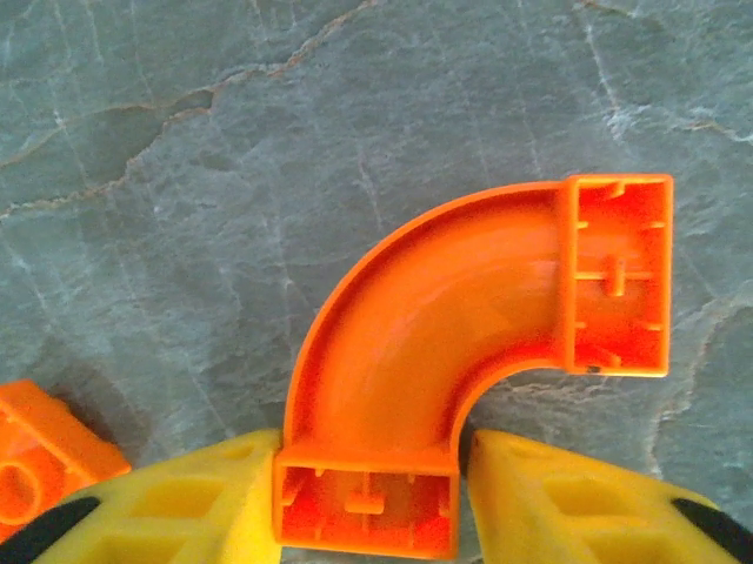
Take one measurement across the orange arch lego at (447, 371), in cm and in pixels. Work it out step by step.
True span ≈ 9.0 cm
Endpoints: (274, 520), (671, 180)
Span in the image = sqrt((671 - 274)^2 + (520 - 180)^2) = 523 px
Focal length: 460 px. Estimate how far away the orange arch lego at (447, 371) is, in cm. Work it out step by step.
Depth = focal length * true span / span in the image = 460 * 9.0 / 523 = 7.9 cm
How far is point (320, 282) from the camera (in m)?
0.096
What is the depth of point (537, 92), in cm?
9.0
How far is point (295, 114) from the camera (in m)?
0.097
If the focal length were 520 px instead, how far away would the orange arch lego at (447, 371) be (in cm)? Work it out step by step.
Depth = focal length * true span / span in the image = 520 * 9.0 / 523 = 8.9 cm
